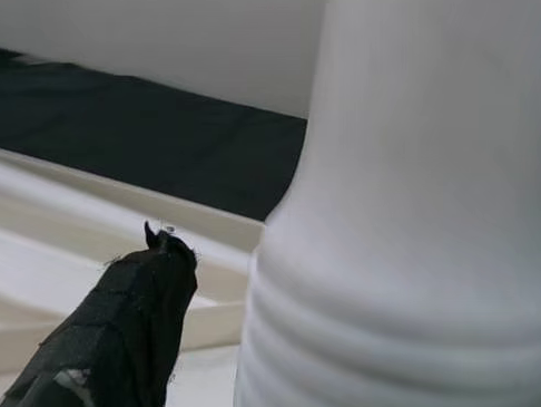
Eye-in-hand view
point 140,265 camera depth (centimetres): 8
point 128,332 observed depth (centimetres): 7
point 428,319 distance from viewpoint (centimetres): 6
